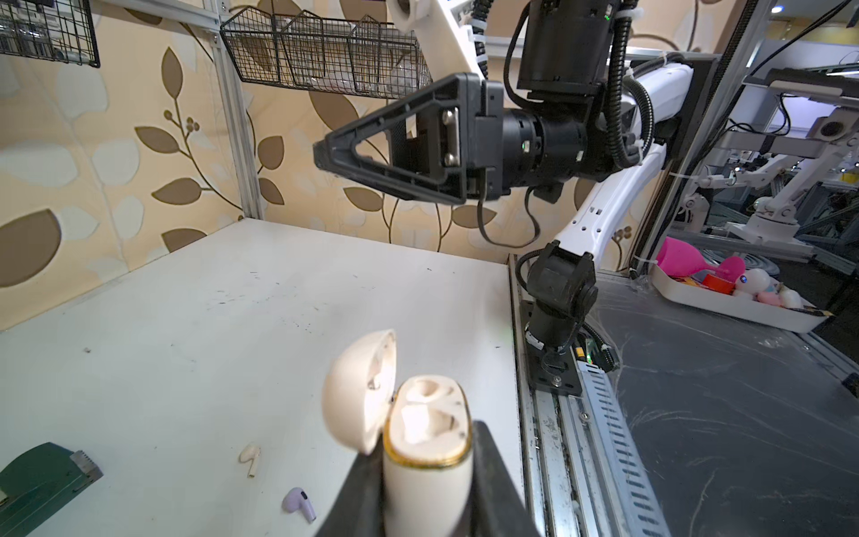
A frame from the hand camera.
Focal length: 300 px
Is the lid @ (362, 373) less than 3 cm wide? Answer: yes
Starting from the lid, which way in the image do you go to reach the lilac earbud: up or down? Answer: down
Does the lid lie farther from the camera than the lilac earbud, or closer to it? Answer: closer
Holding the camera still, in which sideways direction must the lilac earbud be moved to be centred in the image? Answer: right
